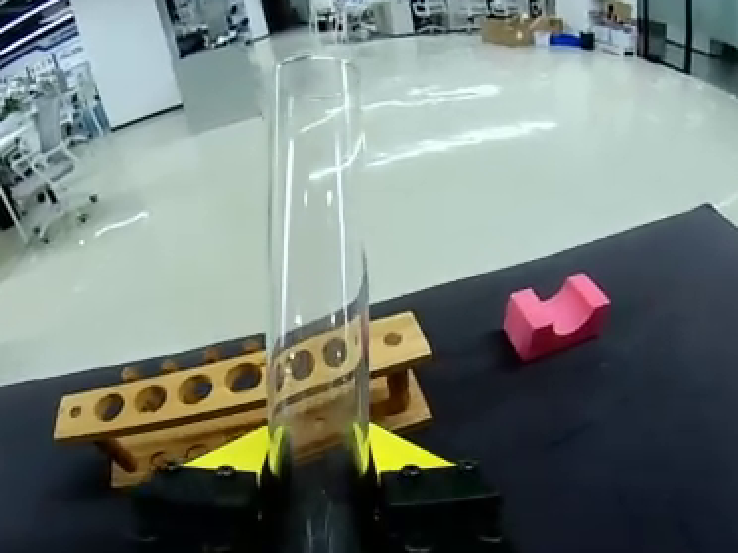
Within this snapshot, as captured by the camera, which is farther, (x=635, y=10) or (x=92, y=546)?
(x=635, y=10)

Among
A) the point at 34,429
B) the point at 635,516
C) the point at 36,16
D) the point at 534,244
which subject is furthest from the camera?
the point at 36,16

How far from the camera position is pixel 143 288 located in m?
1.757

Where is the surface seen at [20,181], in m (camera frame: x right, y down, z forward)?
(-2.592, -0.733, 2.289)

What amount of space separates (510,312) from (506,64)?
4685mm

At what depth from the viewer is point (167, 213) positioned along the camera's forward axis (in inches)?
91.08

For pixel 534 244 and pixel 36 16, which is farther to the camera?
pixel 36 16

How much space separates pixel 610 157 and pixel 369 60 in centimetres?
320.8

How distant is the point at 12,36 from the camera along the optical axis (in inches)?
138.36

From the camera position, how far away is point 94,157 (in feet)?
11.533

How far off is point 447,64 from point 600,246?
14.500 feet

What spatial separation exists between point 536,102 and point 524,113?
0.365 m

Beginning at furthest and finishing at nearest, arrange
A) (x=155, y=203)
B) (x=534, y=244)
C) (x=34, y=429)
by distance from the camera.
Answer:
1. (x=155, y=203)
2. (x=534, y=244)
3. (x=34, y=429)

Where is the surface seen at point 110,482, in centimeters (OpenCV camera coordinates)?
(-19.3, 15.9, 24.6)

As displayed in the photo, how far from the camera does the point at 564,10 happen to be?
4.739 meters

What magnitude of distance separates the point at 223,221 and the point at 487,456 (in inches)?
83.80

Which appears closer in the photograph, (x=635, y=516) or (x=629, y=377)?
(x=635, y=516)

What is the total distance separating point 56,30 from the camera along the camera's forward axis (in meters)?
3.752

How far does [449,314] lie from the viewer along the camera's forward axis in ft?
1.185

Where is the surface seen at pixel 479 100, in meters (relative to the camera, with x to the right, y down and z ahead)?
(0.948, -1.477, 3.233)

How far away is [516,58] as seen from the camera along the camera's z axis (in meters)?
4.300

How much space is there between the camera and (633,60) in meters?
4.339

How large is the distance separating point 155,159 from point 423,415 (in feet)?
11.570
